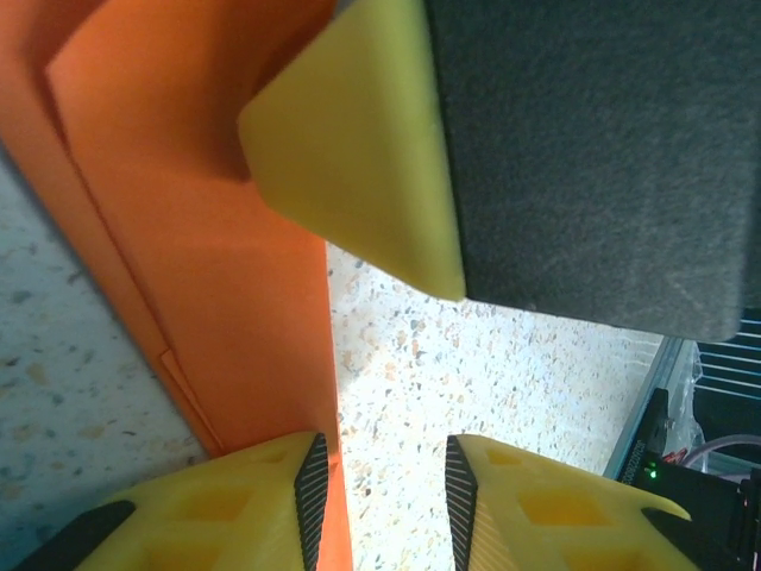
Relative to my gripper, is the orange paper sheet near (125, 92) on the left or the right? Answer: Left
